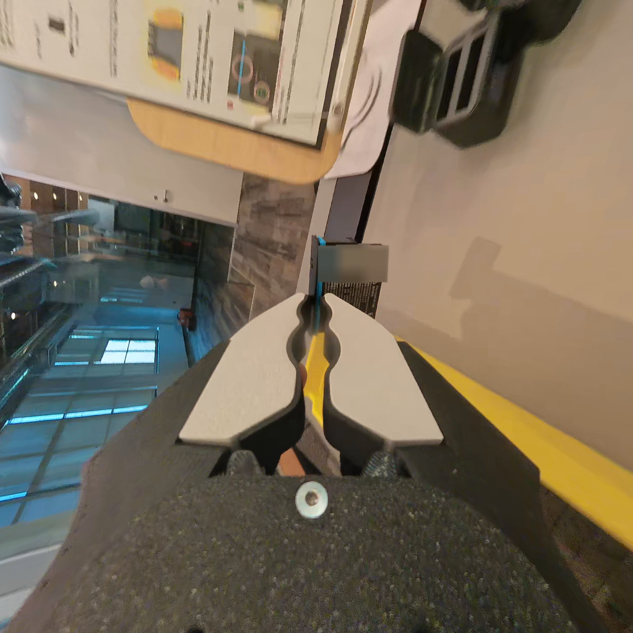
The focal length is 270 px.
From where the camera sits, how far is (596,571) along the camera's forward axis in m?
0.149

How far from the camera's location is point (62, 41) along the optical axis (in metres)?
0.270

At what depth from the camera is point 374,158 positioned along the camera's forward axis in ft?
1.255

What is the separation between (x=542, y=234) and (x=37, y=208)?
5.135m

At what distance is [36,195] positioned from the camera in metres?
3.346

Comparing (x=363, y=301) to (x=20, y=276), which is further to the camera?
(x=20, y=276)

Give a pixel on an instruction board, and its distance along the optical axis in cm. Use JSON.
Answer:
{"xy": [219, 68], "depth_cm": 28.3}

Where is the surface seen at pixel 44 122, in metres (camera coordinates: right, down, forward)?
(-2.662, -1.894, 2.597)

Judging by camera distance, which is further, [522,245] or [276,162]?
[276,162]

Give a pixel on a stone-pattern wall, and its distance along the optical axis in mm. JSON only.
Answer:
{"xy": [270, 233], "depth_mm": 2611}

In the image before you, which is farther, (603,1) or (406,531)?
(603,1)

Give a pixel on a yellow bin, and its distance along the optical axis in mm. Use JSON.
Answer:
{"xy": [548, 445], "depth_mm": 162}

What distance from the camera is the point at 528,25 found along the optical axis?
20.7 cm

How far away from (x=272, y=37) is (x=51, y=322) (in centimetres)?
682.0

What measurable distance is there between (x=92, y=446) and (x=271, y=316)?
573.3cm

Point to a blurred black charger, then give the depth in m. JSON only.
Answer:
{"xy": [459, 75], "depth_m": 0.229}

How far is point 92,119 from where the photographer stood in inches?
108.07

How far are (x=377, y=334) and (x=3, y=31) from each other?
18.80 inches

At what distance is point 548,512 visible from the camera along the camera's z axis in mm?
169

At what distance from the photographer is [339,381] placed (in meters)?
0.079

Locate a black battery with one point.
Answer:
(346,274)

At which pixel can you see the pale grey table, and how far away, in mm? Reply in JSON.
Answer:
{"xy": [513, 239], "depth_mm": 231}

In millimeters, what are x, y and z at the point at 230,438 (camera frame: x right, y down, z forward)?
(-20, 29, 63)
